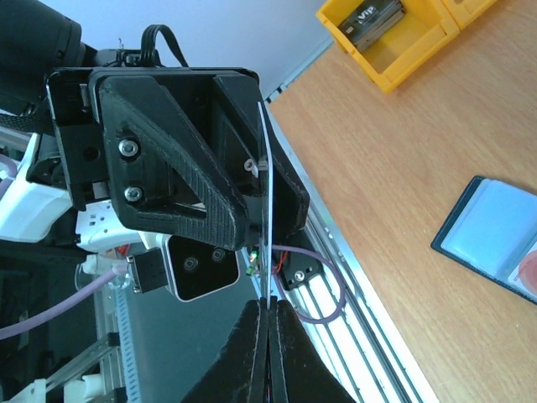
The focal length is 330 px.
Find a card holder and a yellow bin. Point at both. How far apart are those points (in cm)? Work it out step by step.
Card holder: pixel (487, 234), depth: about 36.4 cm
Yellow bin: pixel (428, 27), depth: about 48.4 cm
Offset across the image: about 29.4 cm
Depth offset = 48.4 - 36.4 = 12.0 cm
Distance = sqrt(offset across the image^2 + depth offset^2) = sqrt(29.4^2 + 12.0^2) = 31.8 cm
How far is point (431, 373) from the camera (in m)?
0.373
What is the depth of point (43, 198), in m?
0.322
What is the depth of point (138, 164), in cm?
13.5
